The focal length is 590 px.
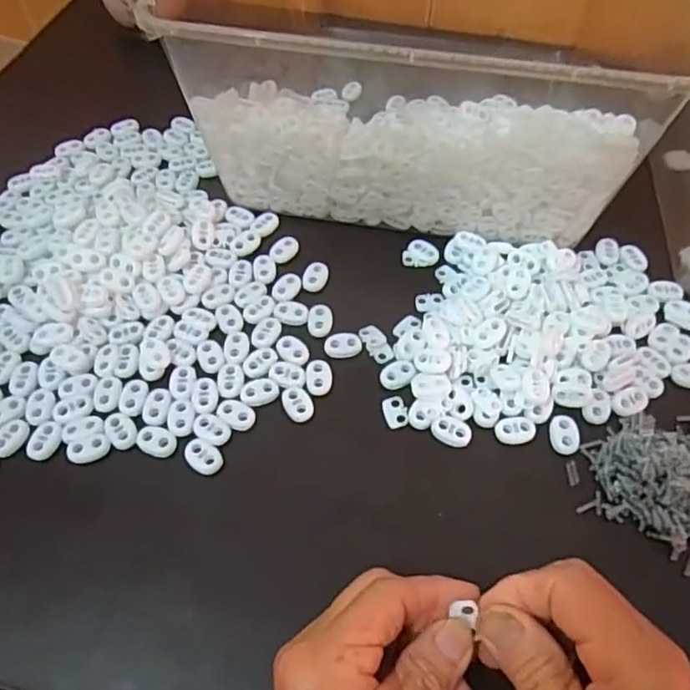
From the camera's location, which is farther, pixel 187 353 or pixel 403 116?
pixel 403 116

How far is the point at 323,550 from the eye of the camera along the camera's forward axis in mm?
313

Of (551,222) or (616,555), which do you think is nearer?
(616,555)

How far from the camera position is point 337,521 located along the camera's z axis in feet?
1.049

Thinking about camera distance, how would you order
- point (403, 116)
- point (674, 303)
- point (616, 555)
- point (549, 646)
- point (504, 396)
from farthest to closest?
point (403, 116) > point (674, 303) > point (504, 396) > point (616, 555) > point (549, 646)

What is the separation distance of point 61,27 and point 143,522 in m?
0.520

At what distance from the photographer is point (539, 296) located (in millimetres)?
372

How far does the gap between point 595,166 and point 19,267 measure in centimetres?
36.7

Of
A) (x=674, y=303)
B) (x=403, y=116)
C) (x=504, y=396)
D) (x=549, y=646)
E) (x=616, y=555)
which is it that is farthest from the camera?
(x=403, y=116)

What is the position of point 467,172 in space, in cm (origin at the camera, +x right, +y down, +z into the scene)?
(7.5, -10.6, 36.3)

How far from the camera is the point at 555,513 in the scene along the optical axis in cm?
31.5

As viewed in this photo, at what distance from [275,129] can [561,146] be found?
170 millimetres

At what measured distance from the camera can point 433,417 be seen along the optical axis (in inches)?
13.20

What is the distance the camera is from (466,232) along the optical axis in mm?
402

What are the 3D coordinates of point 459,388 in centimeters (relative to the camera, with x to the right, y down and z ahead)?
(6.7, 2.5, 34.3)

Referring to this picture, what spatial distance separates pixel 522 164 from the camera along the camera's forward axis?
1.139 ft

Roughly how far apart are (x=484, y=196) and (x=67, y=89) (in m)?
0.464

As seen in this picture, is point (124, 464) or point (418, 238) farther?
point (418, 238)

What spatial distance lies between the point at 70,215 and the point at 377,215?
0.213m

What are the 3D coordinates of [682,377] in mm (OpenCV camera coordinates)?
(202, 20, 353)

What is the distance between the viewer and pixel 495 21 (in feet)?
1.861

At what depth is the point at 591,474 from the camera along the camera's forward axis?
322 mm

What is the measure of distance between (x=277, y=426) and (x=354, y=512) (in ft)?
0.212
